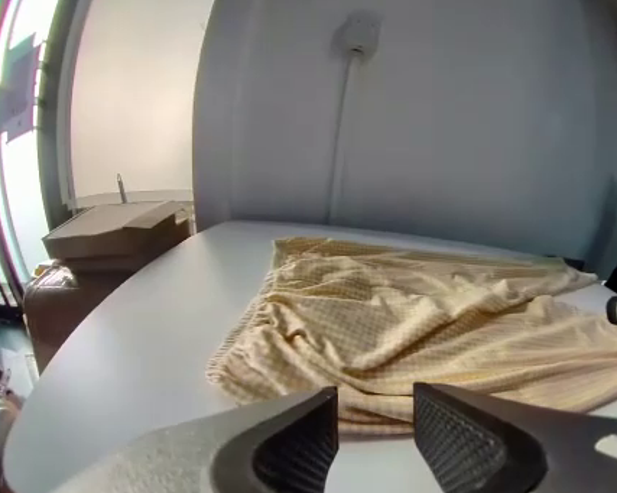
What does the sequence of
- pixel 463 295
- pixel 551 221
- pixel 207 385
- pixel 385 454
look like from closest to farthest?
pixel 385 454 < pixel 207 385 < pixel 463 295 < pixel 551 221

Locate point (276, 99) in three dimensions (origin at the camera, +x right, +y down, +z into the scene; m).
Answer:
(-0.092, -0.361, 0.514)

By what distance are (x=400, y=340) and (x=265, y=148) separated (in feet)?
1.784

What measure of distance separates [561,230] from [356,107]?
3.688ft

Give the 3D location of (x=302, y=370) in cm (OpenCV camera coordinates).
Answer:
(-0.8, 8.8, 14.3)

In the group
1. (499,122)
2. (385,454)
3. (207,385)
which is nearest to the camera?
(385,454)

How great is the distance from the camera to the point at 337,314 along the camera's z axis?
0.197 meters

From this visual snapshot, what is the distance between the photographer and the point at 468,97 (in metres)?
0.483

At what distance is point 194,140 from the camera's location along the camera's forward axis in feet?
1.711

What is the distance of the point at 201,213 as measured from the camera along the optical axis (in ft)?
1.922

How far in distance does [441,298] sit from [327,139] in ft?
1.575

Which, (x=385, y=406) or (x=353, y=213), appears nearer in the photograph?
(x=385, y=406)

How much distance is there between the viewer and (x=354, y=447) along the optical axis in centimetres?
9.8

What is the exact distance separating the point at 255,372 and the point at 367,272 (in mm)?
187

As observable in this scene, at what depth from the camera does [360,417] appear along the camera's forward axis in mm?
112

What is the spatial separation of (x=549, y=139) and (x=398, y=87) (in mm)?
666

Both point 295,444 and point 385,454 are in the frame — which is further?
point 385,454

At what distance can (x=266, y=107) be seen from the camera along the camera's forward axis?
521 mm

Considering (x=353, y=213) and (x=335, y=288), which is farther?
(x=353, y=213)

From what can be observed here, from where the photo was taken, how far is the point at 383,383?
0.134 m

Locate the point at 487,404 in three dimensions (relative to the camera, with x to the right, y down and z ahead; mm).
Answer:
(56, 51, 43)

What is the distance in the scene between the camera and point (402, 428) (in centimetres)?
10.1

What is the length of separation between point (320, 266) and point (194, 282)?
175mm
